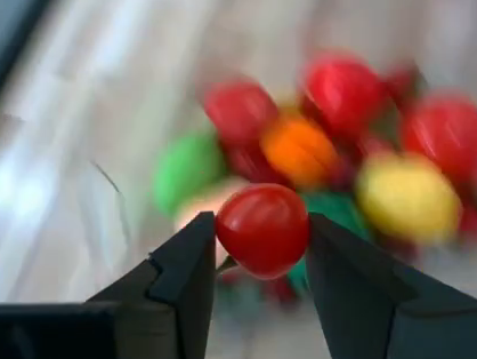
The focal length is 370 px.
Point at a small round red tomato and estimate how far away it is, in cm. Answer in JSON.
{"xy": [261, 218], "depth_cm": 9.3}
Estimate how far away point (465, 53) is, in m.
0.285
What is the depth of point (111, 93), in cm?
37.3
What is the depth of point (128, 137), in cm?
34.7
